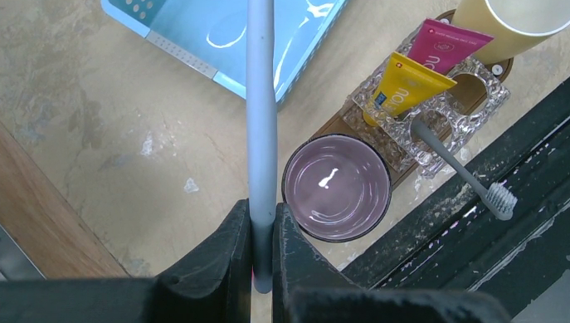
- the point at (x=105, y=21) distance from viewpoint: 0.434 meters
- depth of the point at (x=423, y=214): 0.405 meters
- range to the point at (x=51, y=185): 0.414 meters
